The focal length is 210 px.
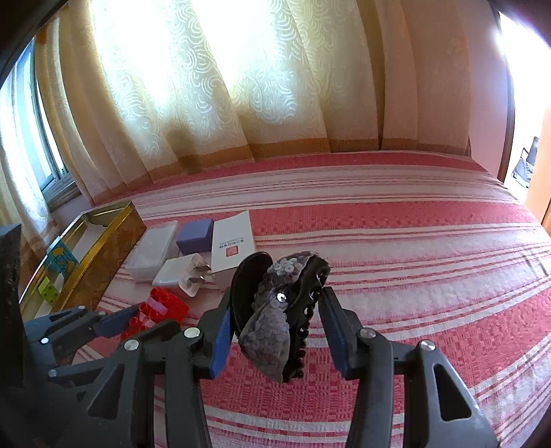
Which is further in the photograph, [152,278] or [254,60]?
[254,60]

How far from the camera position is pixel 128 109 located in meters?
0.288

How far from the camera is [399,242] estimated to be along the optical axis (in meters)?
0.184

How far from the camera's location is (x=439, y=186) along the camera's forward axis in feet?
0.802

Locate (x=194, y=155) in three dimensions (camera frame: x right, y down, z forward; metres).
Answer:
(-0.177, -0.175, 0.402)

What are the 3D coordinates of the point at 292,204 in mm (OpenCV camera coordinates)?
(18, -42, 263)

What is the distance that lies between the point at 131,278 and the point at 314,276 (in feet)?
0.737

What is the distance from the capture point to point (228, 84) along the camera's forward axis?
0.300 meters

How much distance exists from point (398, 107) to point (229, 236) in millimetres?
370

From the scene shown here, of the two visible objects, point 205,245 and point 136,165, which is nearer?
point 205,245

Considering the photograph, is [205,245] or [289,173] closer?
[205,245]

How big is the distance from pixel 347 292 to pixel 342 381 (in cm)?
7.1

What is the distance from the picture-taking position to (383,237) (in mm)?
193

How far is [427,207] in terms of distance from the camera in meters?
0.216

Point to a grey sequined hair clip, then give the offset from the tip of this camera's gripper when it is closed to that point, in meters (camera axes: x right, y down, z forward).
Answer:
(279, 314), offset (0.000, -0.001, -0.037)

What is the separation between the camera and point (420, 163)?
305 mm

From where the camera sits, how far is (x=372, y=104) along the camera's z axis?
0.976ft

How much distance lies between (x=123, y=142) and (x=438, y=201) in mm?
605
